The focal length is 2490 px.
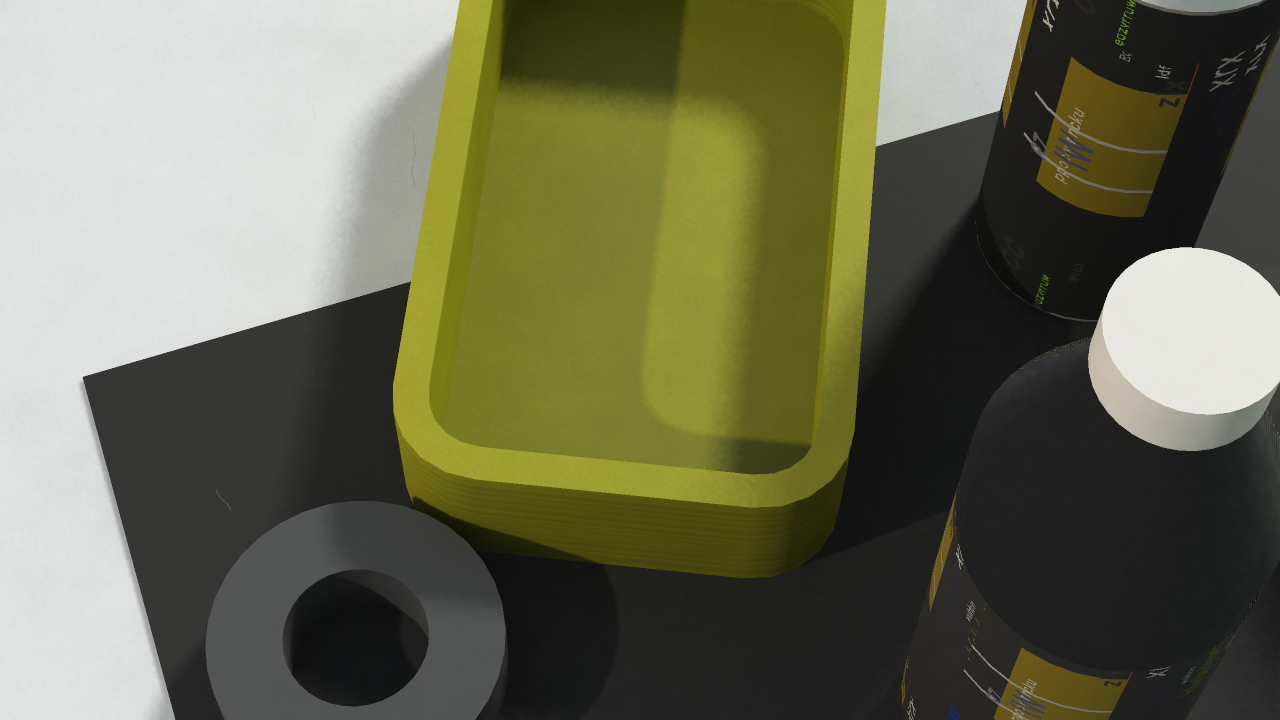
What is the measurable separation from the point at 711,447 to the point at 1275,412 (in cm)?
13.5

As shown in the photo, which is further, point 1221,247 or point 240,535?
point 1221,247

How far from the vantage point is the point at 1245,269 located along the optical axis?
39.7 centimetres

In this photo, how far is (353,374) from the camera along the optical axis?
23.42 inches

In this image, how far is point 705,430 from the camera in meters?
0.585

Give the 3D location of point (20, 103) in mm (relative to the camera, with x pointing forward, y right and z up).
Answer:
(631, -157, 65)

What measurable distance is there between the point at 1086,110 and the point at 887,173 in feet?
0.334

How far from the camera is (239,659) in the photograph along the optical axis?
541mm

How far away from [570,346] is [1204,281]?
0.742ft

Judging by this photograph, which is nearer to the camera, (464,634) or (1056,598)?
(1056,598)

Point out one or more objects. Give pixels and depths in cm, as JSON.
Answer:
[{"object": "bottle", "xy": [1112, 510], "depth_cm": 41.3}]

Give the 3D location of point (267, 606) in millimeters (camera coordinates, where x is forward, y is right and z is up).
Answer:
(546, -82, -54)

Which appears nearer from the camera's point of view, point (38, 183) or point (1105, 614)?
point (1105, 614)

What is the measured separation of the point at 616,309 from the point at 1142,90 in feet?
0.481

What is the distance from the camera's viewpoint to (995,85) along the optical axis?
63.7 cm

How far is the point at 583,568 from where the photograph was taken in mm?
572

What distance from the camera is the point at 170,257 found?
2.004 ft

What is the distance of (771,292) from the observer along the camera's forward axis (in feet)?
1.978
